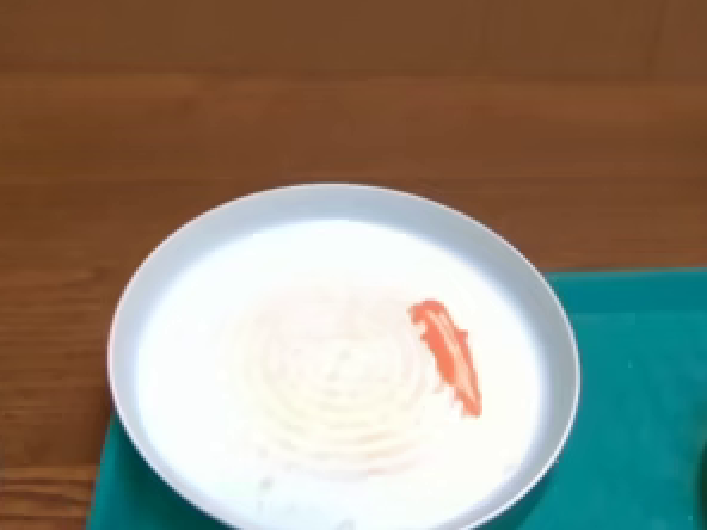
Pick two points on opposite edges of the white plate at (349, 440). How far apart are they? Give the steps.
Actual size ≈ 17.9 cm
Edges: (108, 368), (576, 368)
Size in the image = 576 - 108 = 468 px
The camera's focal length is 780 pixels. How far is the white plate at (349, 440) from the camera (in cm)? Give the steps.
Distance from the camera = focal length * actual size / size in the image = 780 * 17.9 / 468 = 29.8 cm
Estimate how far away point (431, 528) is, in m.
0.26
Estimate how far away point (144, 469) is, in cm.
27.2
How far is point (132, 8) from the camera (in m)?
0.58
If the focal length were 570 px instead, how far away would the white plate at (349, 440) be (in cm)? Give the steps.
Distance from the camera = focal length * actual size / size in the image = 570 * 17.9 / 468 = 21.8 cm
